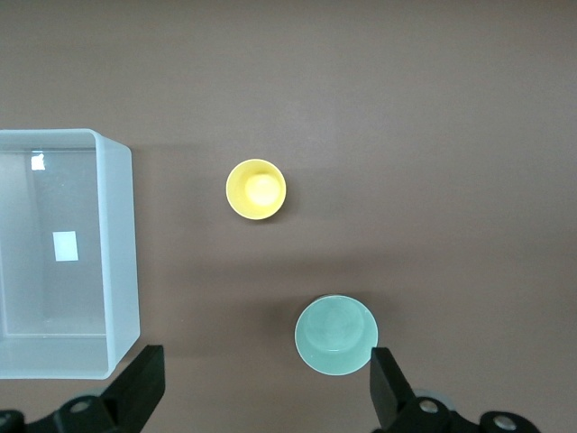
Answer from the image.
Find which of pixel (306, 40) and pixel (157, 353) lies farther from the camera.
Pixel (306, 40)
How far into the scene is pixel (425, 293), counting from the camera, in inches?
21.2 in
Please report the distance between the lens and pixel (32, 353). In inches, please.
20.0 in
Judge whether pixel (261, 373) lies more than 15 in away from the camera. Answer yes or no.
Yes
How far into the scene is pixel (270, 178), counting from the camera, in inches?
20.5 in
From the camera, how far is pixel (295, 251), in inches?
21.1 in
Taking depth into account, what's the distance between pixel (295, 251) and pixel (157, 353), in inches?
15.6 in
